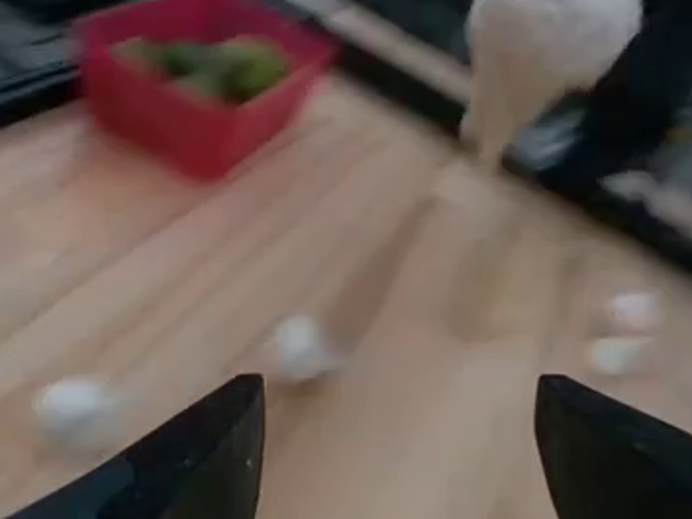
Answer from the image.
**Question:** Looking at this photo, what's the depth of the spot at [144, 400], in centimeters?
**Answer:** 30.9 cm.

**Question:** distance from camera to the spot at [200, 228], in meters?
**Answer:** 0.418 m.

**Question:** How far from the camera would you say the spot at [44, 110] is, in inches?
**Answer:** 17.7 in.

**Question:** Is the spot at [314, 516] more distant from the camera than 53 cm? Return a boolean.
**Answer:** False

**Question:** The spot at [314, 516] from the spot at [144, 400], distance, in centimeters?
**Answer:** 10.0 cm.

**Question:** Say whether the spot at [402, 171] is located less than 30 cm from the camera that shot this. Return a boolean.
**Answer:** False

